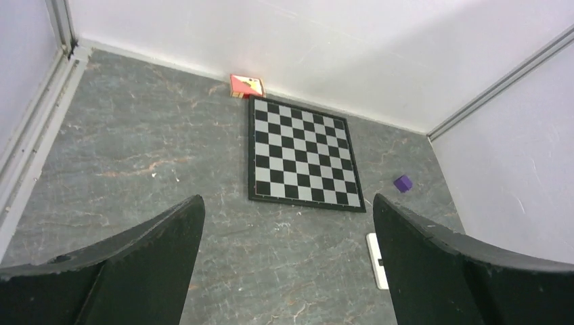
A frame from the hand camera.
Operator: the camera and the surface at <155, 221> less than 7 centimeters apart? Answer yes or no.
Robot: No.
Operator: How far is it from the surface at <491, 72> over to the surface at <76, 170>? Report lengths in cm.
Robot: Best guess: 112.5 centimeters.
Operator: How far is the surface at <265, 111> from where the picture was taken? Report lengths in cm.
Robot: 79.6 centimeters, roughly.
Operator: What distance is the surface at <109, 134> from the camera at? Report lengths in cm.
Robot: The camera is 60.5 centimeters from the surface at <109, 134>.
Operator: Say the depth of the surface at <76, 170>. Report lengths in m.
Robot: Estimated at 0.544 meters.
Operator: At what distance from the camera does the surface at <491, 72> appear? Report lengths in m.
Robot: 0.899 meters.
